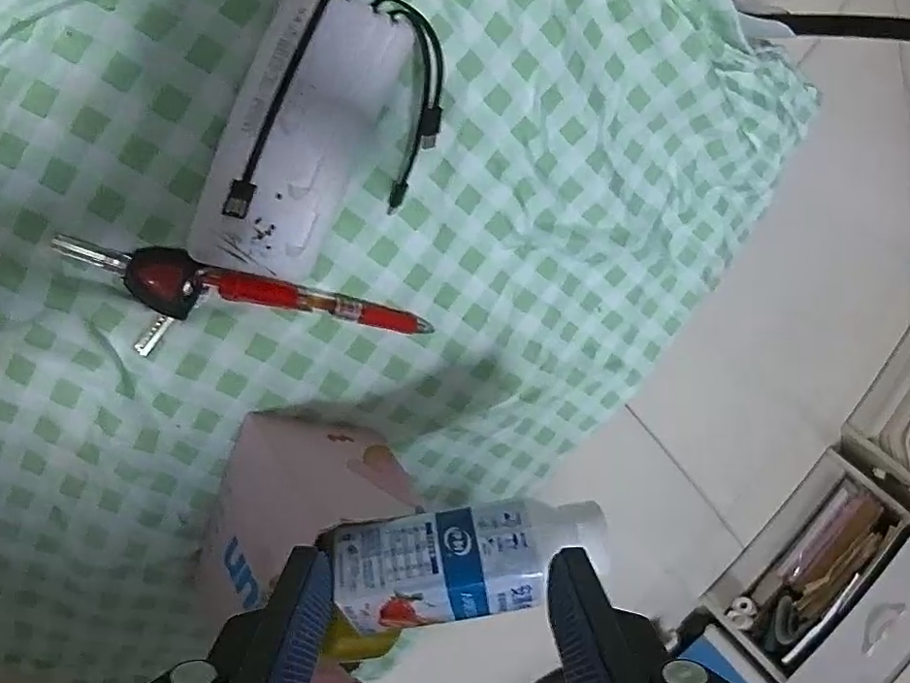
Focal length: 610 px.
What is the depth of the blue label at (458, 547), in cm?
29.6
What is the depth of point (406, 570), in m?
0.278
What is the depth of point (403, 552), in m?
0.282
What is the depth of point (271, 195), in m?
0.276
